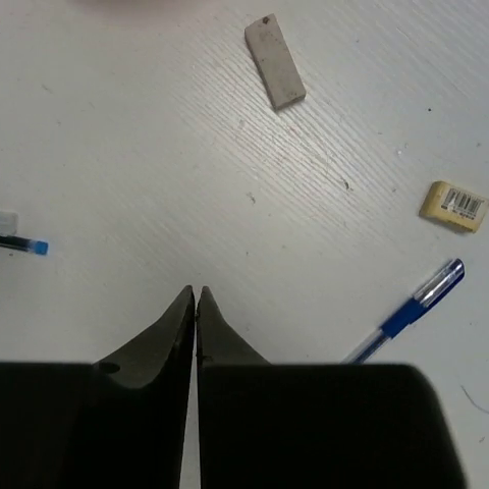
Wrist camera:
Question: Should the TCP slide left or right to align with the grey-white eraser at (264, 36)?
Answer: Right.

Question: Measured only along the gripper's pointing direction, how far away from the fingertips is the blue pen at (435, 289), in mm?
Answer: 60 mm.

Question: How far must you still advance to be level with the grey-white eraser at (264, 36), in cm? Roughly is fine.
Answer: 18 cm.

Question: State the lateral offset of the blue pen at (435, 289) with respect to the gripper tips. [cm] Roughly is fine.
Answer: 15 cm to the right.

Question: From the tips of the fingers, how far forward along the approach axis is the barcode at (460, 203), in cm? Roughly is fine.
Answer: 9 cm.

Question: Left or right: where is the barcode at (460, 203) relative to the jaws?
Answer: Right.

